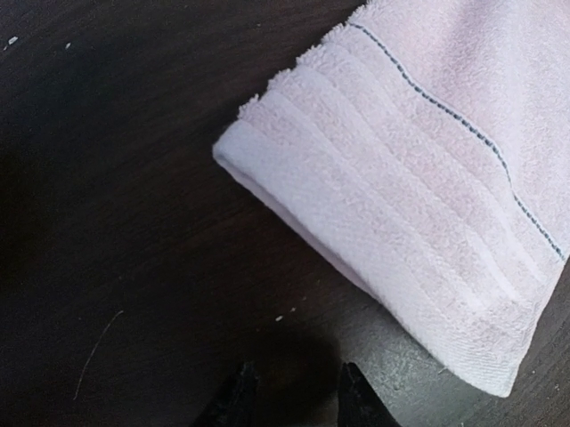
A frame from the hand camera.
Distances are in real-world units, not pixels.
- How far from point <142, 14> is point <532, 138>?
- 186 millimetres
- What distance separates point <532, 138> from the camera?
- 105 millimetres
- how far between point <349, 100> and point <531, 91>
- 100 millimetres
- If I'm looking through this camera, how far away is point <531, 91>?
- 106 millimetres
